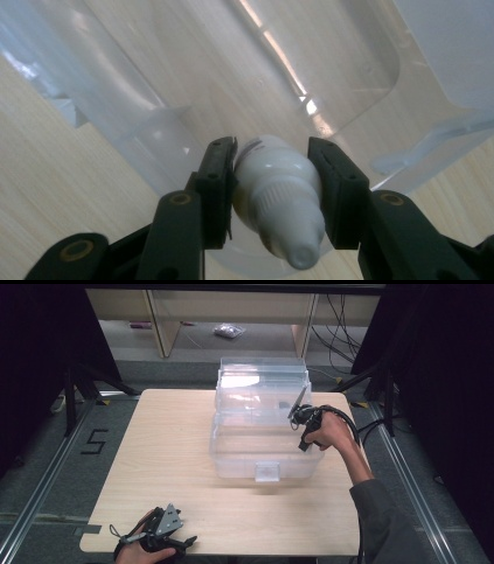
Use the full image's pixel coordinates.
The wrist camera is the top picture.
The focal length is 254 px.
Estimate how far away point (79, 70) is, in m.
0.197
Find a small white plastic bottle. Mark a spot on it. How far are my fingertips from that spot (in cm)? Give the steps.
Where the fingertips would meet: pixel (266, 154), depth ≈ 11.2 cm
Small white plastic bottle: pixel (277, 198), depth ≈ 7.2 cm
Forward = object depth - fingertip depth = 7.2 - 11.2 = -4.0 cm
Right of the fingertips ≈ 0.0 cm
Down from the fingertips ≈ 1.0 cm
Straight-line distance = √(forward² + right² + down²) = √((-4.0)² + 0.0² + 1.0²) = 4.1 cm
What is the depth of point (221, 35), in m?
0.199
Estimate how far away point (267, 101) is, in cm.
21.1
